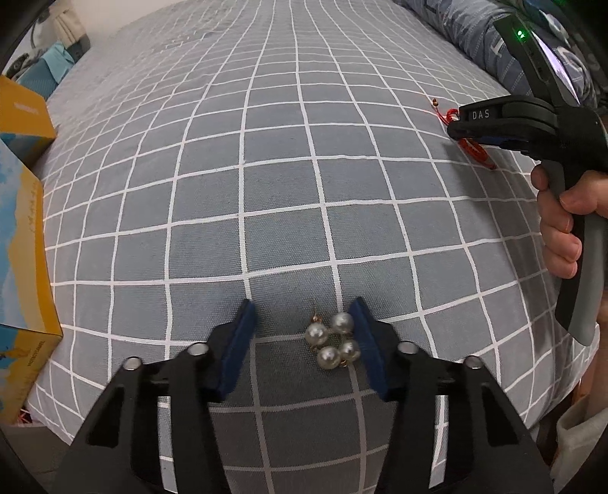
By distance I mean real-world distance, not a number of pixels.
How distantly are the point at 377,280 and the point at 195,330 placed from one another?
10.2cm

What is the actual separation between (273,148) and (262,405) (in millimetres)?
160

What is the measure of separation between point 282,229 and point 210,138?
10.0 cm

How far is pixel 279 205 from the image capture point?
0.14m

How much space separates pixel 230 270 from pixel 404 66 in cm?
35.4

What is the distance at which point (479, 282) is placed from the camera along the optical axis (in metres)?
0.12

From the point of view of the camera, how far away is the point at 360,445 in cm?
8.7

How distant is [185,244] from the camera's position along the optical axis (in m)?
0.13

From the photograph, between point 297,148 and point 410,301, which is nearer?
point 410,301

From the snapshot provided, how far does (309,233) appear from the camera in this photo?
132mm

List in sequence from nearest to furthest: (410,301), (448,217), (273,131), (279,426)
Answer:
(279,426) → (410,301) → (448,217) → (273,131)

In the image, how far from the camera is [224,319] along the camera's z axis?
0.11 m

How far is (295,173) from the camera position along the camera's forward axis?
147mm

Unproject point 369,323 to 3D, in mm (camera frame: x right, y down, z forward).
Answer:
(28, 31, 92)

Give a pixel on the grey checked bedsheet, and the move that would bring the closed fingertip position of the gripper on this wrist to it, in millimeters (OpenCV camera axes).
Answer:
(289, 182), offset (-8, -77, 14)

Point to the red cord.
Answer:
(473, 146)

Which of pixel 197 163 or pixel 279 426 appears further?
pixel 197 163

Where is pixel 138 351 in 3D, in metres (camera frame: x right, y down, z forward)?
(-0.095, 0.059, 0.102)

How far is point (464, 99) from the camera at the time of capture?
20.9 centimetres
